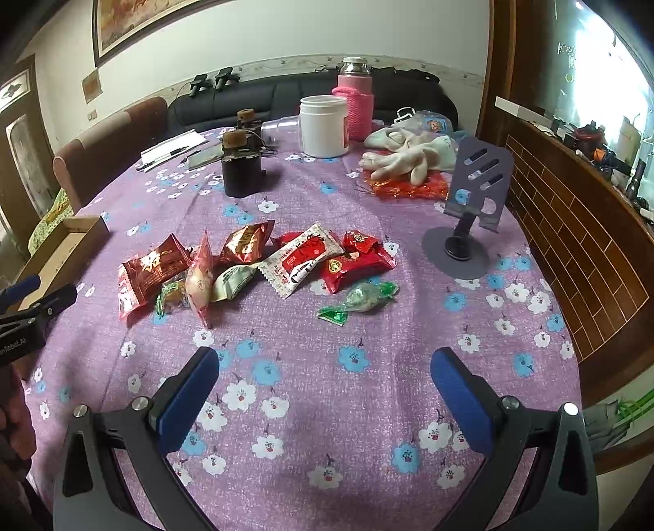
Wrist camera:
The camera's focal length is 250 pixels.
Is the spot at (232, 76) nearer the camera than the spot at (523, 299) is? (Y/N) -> N
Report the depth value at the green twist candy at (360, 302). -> Approximately 0.199 metres.
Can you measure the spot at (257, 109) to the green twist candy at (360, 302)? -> They're about 1.460 metres apart.
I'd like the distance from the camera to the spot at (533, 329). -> It's about 0.170 metres away.
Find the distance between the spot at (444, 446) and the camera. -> Somewhere near 0.128 metres.
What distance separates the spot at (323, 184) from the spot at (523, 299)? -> 0.266 metres or so.
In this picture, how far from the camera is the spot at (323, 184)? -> It's about 0.303 metres away.
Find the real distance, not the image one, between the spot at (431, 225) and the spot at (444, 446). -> Around 0.236 metres.
